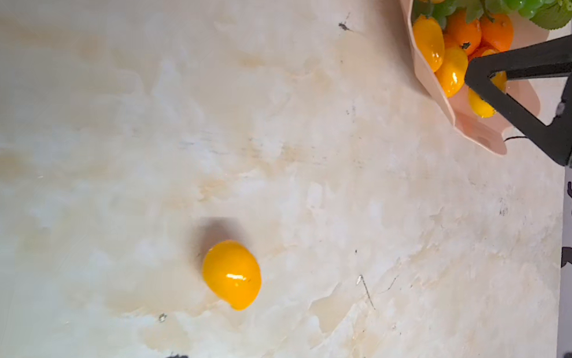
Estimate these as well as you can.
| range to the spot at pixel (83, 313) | 0.195 metres |
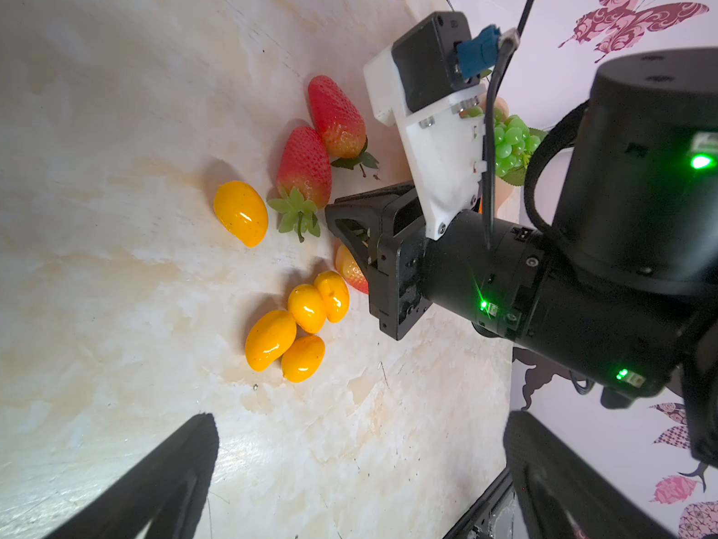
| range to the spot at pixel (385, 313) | 0.179 metres |
